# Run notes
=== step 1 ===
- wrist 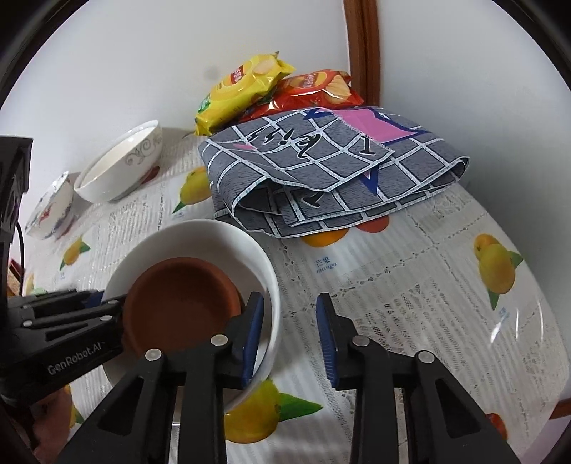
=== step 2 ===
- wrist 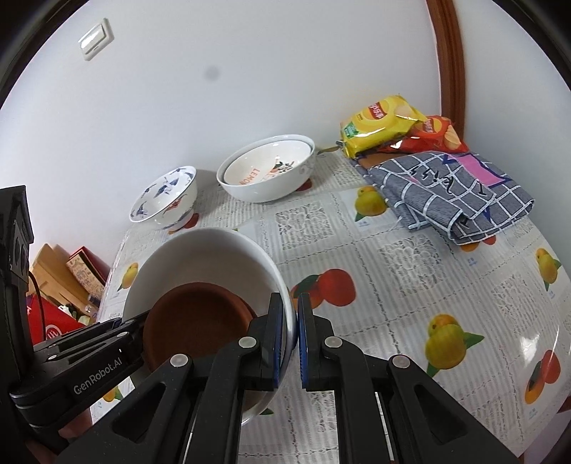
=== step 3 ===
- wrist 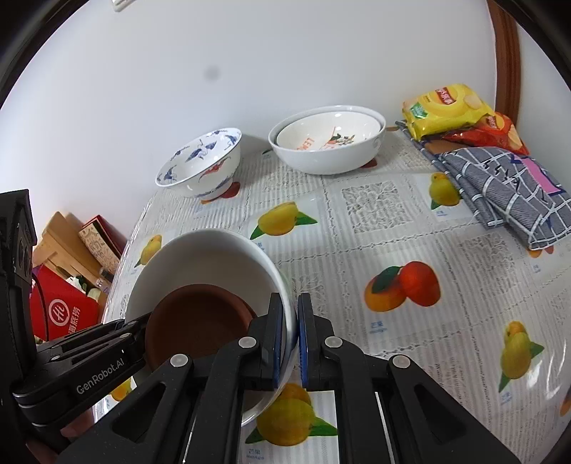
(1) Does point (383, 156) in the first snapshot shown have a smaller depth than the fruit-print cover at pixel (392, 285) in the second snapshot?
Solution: yep
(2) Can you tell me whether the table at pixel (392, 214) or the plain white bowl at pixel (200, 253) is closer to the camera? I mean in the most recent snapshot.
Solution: the plain white bowl
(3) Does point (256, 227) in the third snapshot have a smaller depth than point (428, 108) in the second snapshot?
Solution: yep
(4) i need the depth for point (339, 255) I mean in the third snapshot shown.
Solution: ~245 mm
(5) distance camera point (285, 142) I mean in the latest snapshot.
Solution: ~364 mm
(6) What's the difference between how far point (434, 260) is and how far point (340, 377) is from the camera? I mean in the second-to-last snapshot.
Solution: ~180 mm
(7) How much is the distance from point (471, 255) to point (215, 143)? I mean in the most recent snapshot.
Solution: ~488 mm
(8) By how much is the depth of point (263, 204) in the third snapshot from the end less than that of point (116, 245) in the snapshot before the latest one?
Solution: 411 mm
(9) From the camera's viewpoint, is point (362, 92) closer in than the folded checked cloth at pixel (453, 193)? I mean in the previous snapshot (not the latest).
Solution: nope
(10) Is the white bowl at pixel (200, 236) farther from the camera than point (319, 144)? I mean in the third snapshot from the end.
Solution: nope
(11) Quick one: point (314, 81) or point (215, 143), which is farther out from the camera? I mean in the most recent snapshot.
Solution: point (215, 143)
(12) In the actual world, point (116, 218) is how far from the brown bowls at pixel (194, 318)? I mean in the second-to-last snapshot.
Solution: ~633 mm
